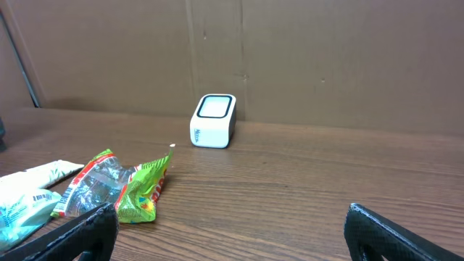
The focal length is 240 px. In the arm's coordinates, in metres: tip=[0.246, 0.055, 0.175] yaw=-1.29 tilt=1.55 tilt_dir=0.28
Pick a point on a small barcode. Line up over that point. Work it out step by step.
Small barcode: at (44, 196)
Going straight down, the gripper lands: below the image
Error right in the image ≈ -0.286 m
Error up in the image ≈ 0.198 m
Image right, in the arm's axes = (cos(yaw), sin(yaw)) = (cos(-1.29), sin(-1.29)) = (0.277, -0.961)
Image up, in the arm's axes = (-sin(yaw), cos(yaw)) = (0.961, 0.277)
Move = error right * image right + error up * image up = -0.286 * (0.277, -0.961) + 0.198 * (0.961, 0.277) = (0.111, 0.330) m
Goal = tip + move = (0.246, 0.055) + (0.111, 0.330) = (0.357, 0.385) m
Length of the move = sqrt(0.111^2 + 0.330^2) = 0.348 m
Lined up before the move (within 0.02 m)? 0.348 >= 0.02, so no
